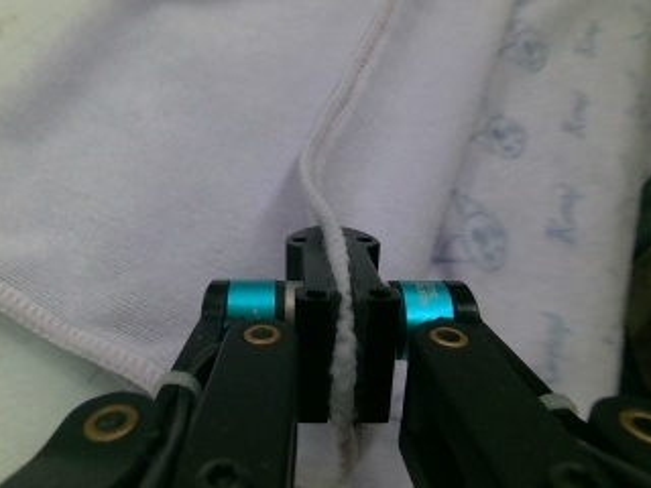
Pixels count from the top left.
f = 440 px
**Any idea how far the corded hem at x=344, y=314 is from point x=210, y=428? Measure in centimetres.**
About 4.1 cm.

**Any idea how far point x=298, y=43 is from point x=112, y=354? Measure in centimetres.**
About 14.9 cm.

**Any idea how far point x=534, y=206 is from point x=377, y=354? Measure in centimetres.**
About 11.2 cm.

